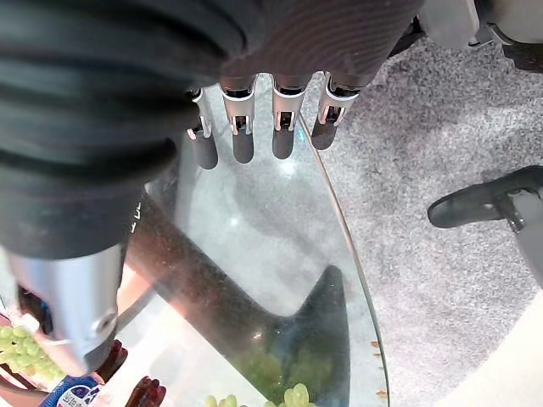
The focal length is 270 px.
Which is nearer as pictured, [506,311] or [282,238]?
[282,238]

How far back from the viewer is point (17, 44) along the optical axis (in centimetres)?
3.4

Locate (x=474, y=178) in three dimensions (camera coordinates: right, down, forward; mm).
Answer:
(410, -75, 510)

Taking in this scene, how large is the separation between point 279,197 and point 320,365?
20.8 centimetres

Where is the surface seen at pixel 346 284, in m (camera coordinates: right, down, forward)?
(0.088, 0.067, 0.269)

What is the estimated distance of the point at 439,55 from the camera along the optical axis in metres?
0.440

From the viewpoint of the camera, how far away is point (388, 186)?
56.9 centimetres

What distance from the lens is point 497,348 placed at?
2.240ft

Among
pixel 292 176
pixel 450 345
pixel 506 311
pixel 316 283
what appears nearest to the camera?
pixel 292 176

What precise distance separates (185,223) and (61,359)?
0.239 metres

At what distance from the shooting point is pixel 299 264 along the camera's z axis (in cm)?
28.3

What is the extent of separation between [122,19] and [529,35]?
0.213 m

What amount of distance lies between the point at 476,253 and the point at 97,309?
28.57 inches

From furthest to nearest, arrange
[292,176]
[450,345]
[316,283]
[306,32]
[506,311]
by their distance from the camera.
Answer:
[450,345] > [506,311] > [316,283] > [292,176] > [306,32]

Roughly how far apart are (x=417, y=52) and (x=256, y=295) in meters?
0.473

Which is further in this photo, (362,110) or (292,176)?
(362,110)

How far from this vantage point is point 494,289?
0.607 metres

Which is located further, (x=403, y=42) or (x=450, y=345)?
(x=450, y=345)

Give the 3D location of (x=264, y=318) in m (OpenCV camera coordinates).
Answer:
(0.008, 0.127, 0.340)

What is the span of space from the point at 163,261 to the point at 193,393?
30.8 centimetres

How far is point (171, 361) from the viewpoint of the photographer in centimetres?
46.7

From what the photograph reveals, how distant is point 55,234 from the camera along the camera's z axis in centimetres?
4.7

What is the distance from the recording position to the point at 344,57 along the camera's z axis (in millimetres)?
72
